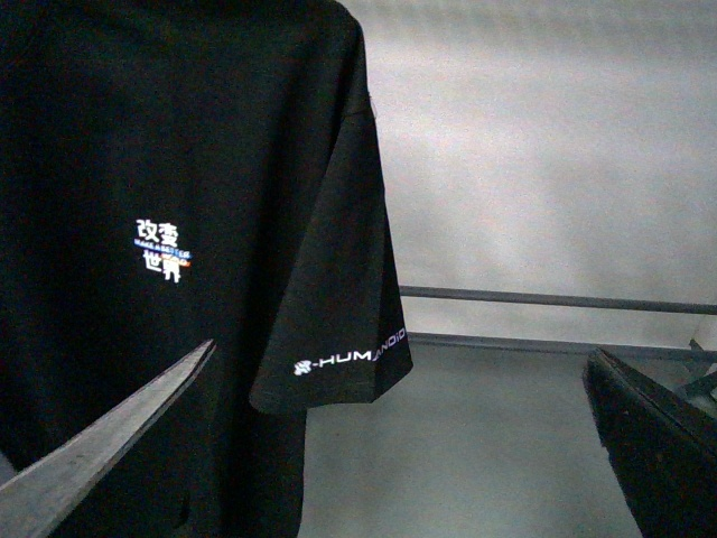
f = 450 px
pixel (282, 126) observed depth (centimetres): 27.4
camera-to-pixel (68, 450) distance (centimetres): 6.7
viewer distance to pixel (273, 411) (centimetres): 31.5
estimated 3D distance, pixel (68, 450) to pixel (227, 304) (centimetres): 29.0
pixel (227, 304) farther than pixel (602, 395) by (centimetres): 25.7
